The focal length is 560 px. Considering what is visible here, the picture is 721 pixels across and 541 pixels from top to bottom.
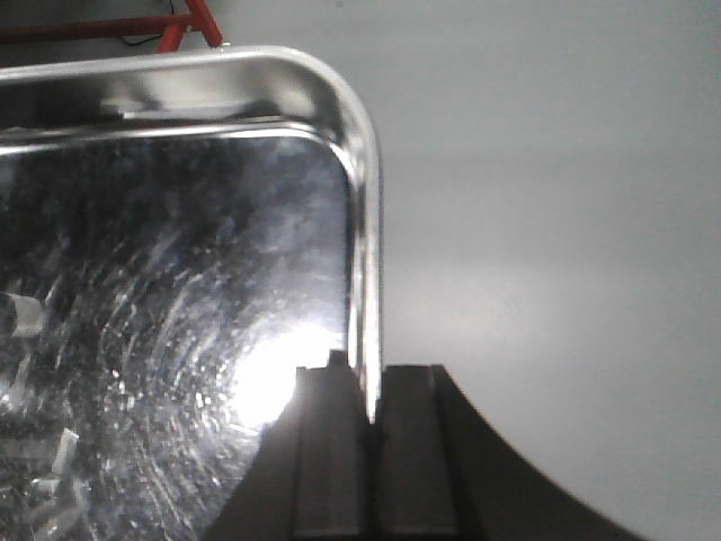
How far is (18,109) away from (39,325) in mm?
82

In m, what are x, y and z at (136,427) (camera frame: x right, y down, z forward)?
(-0.074, 0.058, 0.186)

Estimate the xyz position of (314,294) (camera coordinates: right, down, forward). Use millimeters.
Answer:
(-16, 15, 193)

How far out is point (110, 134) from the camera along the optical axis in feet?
0.701

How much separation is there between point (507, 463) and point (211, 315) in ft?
0.425

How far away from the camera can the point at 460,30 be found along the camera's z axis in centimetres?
161.6

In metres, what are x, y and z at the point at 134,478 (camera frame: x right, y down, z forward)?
(-0.073, 0.074, 0.183)

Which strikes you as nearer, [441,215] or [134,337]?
[134,337]

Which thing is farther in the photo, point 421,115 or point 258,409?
point 421,115

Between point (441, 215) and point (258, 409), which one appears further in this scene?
point (441, 215)

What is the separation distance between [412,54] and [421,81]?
0.368ft

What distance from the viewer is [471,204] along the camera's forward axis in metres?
1.352

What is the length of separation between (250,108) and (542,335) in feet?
3.571

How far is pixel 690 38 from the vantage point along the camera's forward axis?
1472mm

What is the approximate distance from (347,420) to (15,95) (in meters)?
0.187

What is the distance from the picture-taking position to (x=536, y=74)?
142.2 centimetres

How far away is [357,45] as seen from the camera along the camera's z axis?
1646 mm

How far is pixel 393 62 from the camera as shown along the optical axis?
160.9 centimetres

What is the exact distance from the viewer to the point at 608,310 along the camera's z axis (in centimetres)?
119.2

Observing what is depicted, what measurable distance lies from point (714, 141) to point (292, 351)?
1237 millimetres

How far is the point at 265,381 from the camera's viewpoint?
0.611ft
